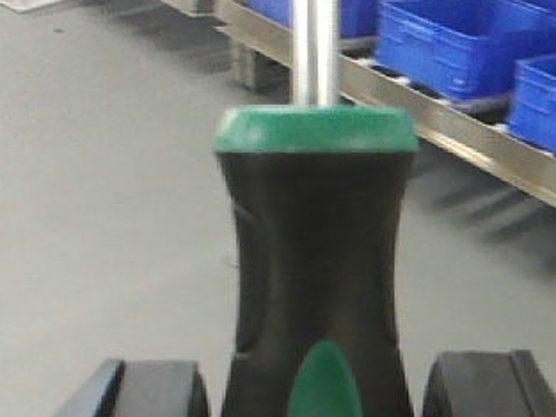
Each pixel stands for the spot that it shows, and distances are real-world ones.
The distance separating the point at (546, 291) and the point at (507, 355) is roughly 6.6 ft.
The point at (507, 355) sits 0.4 ft from the camera.
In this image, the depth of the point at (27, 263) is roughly 6.9 ft.
